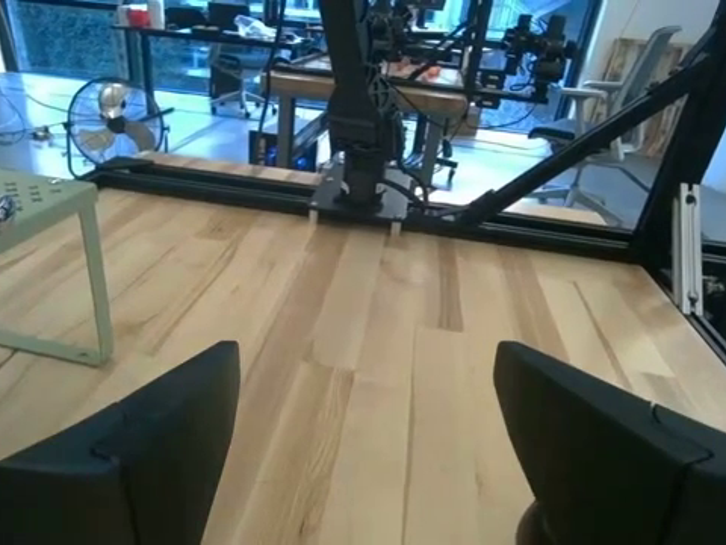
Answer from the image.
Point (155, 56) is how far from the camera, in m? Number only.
4.11
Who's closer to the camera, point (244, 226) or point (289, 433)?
point (289, 433)
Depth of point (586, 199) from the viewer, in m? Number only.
3.46
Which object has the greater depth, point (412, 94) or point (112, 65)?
point (112, 65)
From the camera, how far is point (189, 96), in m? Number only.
4.24
